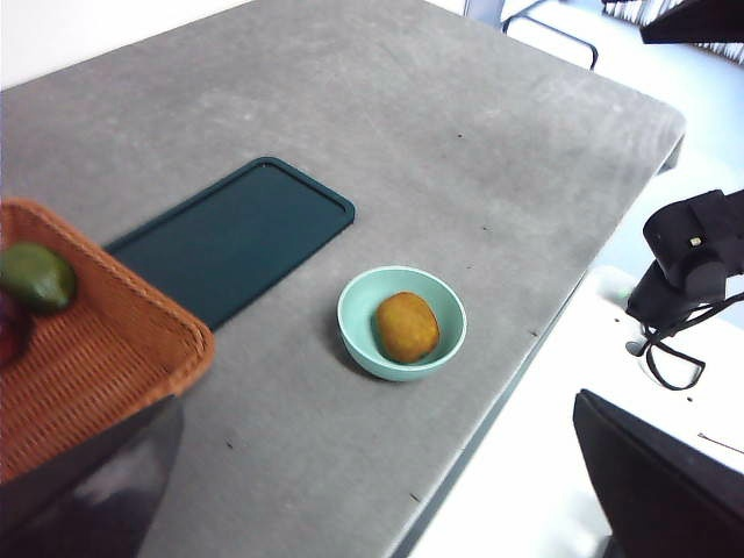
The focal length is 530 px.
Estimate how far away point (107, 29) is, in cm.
80.5
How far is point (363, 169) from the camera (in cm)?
70.7
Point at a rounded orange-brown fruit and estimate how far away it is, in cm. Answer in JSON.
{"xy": [407, 320], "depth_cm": 49.7}
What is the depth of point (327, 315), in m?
0.545
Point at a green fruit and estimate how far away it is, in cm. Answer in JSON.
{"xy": [37, 278], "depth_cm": 45.7}
